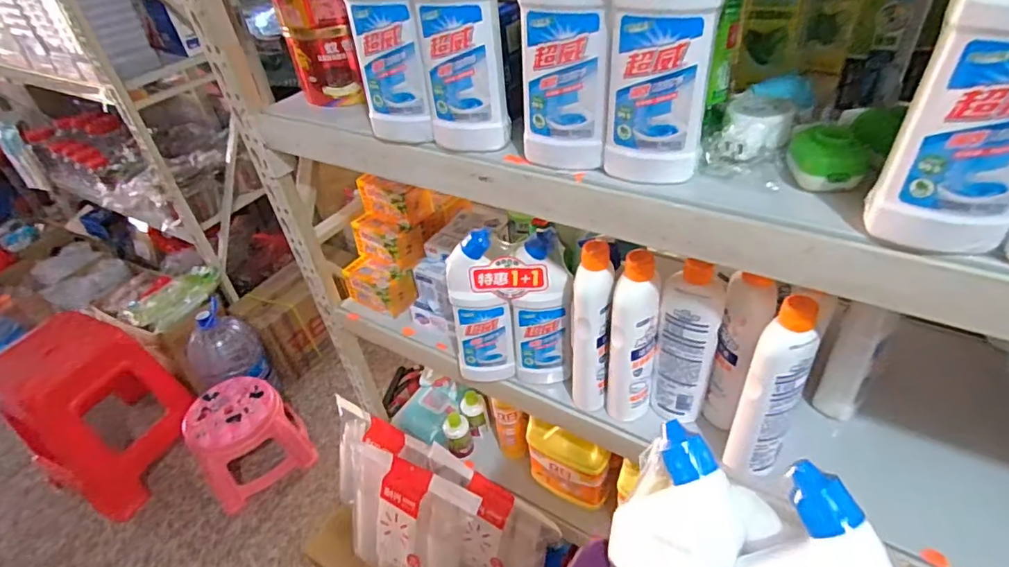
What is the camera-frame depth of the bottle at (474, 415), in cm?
113.2
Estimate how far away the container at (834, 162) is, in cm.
44.9
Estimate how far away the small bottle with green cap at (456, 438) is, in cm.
109.0
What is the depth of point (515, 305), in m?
0.707
